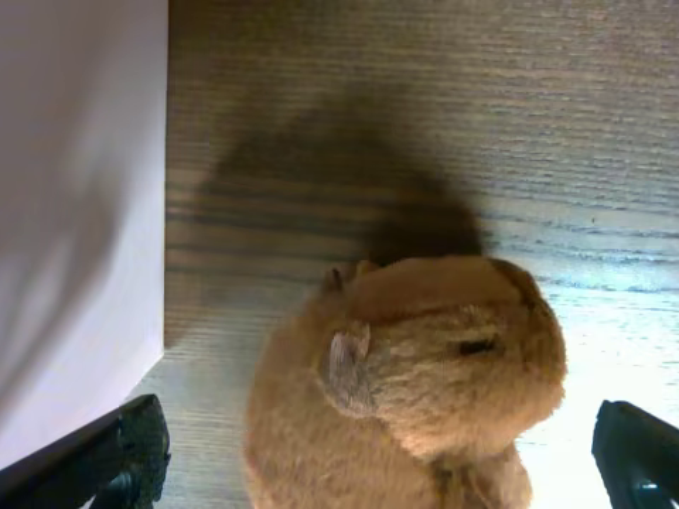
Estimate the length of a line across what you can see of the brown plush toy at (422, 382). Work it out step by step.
Real size ≈ 7.9 cm
Opposite edges: (253, 382), (560, 382)
Size in the image = 560 - 253 = 307 px
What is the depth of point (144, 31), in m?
0.13
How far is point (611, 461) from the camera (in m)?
0.09
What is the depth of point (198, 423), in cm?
18.7
